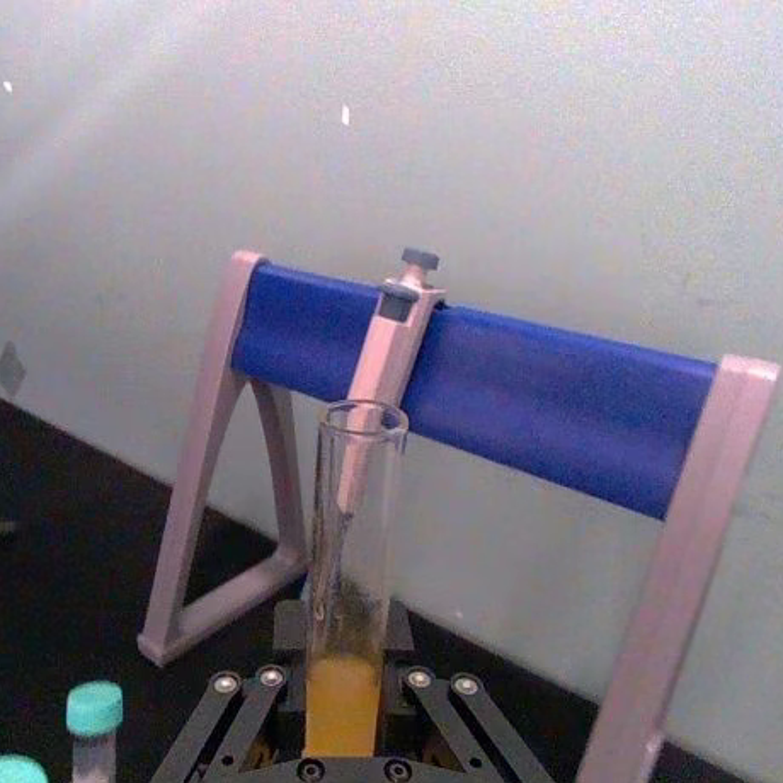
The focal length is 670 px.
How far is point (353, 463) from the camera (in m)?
0.118
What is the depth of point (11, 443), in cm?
74.6
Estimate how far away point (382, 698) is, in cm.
13.7
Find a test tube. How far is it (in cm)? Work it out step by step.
Position in the image: (337, 681)
Edges: (311, 576), (387, 581)
Size in the image = √((387 − 311)² + (581 − 576)²) = 76 px
Actual size ≈ 1.5 cm
Depth = focal length × actual size ÷ size in the image = 670 × 1.5 ÷ 76 = 13.2 cm
